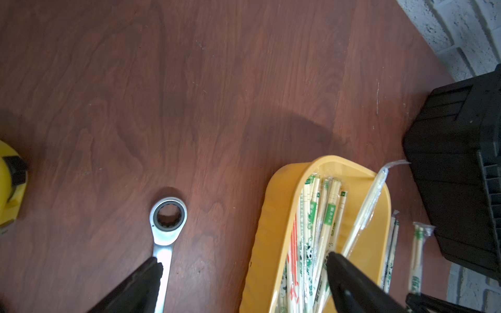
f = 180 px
[INFO] Euclidean distance to the silver wrench from fingertips: 94 millimetres
